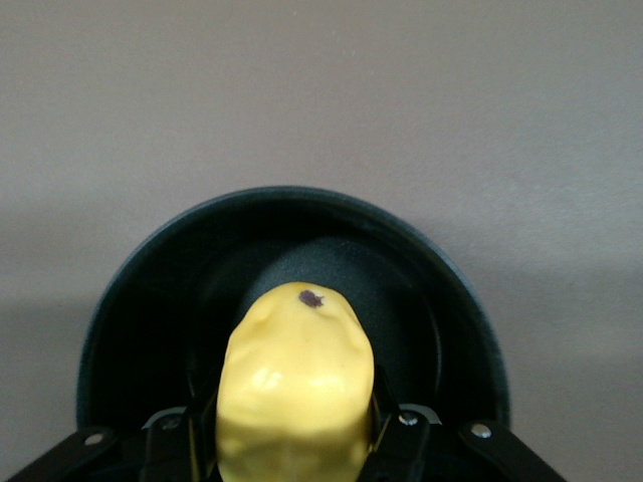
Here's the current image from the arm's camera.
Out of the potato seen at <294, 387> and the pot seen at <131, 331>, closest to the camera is the potato.
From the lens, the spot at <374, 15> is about 0.241 metres away.
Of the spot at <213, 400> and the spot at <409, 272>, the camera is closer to the spot at <213, 400>.
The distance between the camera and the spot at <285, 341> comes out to 0.122 metres.
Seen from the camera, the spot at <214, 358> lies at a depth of 0.222 metres.
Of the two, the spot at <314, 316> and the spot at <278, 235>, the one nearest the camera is the spot at <314, 316>.
